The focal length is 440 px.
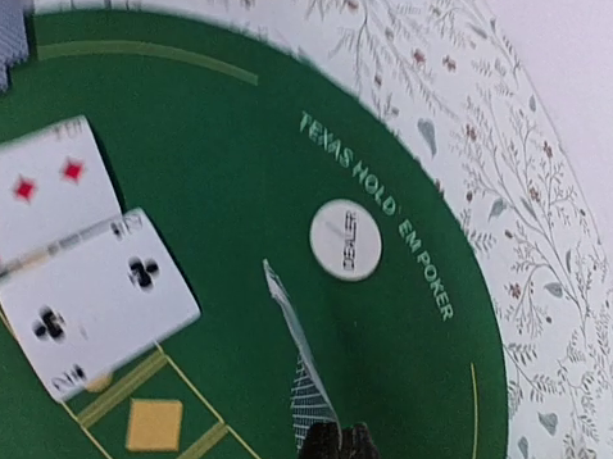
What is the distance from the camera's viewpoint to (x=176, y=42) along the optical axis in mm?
248

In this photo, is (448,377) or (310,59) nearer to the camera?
(448,377)

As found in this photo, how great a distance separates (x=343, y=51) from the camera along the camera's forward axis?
310 mm

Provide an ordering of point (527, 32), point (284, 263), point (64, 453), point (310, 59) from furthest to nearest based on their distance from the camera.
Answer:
point (527, 32) → point (310, 59) → point (284, 263) → point (64, 453)

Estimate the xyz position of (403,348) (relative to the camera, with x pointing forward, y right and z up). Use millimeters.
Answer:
(254, 58, -72)

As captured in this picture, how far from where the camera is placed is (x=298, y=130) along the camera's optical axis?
0.27 meters

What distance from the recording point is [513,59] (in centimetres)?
43.3

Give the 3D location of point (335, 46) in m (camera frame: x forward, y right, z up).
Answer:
(0.309, 0.021, 0.137)

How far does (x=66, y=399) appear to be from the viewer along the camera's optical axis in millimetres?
168

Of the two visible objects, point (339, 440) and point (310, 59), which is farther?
point (310, 59)

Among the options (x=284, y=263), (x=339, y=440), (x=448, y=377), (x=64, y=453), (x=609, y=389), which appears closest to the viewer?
(x=339, y=440)

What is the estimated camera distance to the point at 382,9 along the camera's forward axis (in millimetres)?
350

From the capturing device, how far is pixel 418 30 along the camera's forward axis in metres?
0.36

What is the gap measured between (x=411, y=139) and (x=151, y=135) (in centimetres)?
18.5

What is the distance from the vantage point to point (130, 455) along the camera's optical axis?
0.17m

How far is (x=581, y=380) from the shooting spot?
0.33 m

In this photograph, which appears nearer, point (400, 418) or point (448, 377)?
point (400, 418)

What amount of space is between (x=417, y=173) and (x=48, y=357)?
10.07 inches

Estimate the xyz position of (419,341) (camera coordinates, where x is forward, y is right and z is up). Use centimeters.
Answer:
(26.1, 7.0, -7.0)

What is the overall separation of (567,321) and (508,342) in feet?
0.31

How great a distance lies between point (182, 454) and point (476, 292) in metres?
0.22

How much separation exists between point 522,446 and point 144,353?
27.5 centimetres

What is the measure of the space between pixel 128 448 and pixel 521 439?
0.27 m
